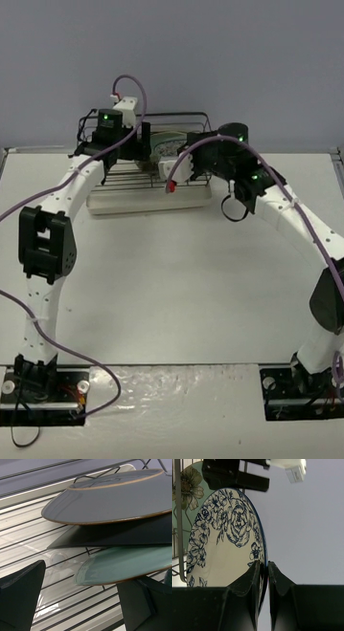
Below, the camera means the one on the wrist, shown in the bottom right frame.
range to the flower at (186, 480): 30 cm
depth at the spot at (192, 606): 3 cm
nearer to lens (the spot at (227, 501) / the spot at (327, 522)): The spot at (227, 501)
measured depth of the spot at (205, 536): 24 cm
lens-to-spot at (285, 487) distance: 41 cm
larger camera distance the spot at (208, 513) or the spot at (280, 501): The spot at (280, 501)
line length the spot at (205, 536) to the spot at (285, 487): 28 cm
